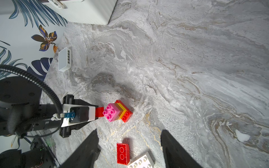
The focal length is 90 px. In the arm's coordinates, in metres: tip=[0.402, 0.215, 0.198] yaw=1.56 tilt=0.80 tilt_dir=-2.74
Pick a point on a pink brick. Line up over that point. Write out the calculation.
Pink brick: at (111, 112)
Going straight down, the gripper lands at: (156, 118)
Error right in the image ≈ -0.101 m
Error up in the image ≈ 0.016 m
Image right, in the arm's axes = (cos(yaw), sin(yaw)) = (cos(1.56), sin(1.56)) = (0.011, 1.000)
Image up, in the arm's axes = (-sin(yaw), cos(yaw)) = (-1.000, 0.011)
Move = error right × image right + error up × image up = -0.101 × (0.011, 1.000) + 0.016 × (-1.000, 0.011) = (-0.017, -0.101) m
Goal = tip + move = (0.402, 0.215) + (-0.017, -0.101) = (0.385, 0.114) m
Distance to move = √((-0.017)² + (-0.101)²) = 0.102 m
Lined up already (within 0.02 m)? 0.102 ≥ 0.02, so no
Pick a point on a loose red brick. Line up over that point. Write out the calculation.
Loose red brick: at (122, 153)
Going straight down, the gripper lands at: (156, 118)
Error right in the image ≈ -0.096 m
Error up in the image ≈ -0.090 m
Image right, in the arm's axes = (cos(yaw), sin(yaw)) = (cos(1.56), sin(1.56)) = (0.011, 1.000)
Image up, in the arm's axes = (-sin(yaw), cos(yaw)) = (-1.000, 0.011)
Move = error right × image right + error up × image up = -0.096 × (0.011, 1.000) + (-0.090) × (-1.000, 0.011) = (0.089, -0.097) m
Goal = tip + move = (0.402, 0.215) + (0.089, -0.097) = (0.491, 0.118) m
Distance to move = √(0.089² + (-0.097)²) = 0.132 m
Lined up already (within 0.02 m)? 0.132 ≥ 0.02, so no
